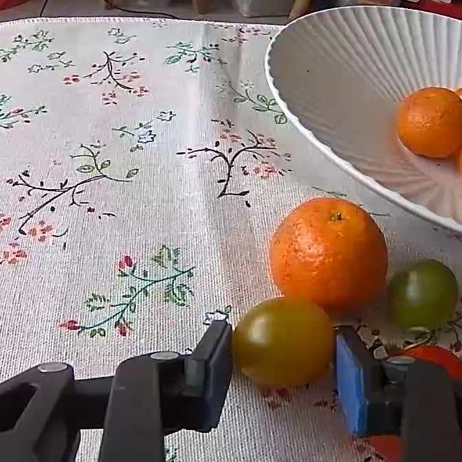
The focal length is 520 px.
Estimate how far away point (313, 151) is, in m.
0.247
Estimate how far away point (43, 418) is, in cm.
7.4
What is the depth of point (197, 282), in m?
0.185
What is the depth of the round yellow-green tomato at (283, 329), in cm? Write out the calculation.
Real span ≈ 2.8 cm
Endpoints: (283, 297), (283, 388)
Span in pixels = 388 - 297 = 91 px
Distance from the camera = focal length * real span / span in pixels = 520 * 2.8 / 91 = 16.0 cm
